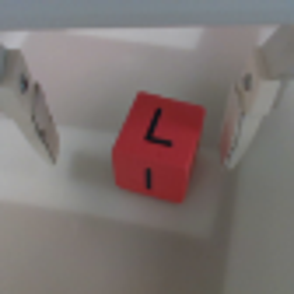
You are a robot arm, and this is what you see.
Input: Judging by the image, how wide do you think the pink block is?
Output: 0.035m
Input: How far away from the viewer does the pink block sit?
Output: 0.158m
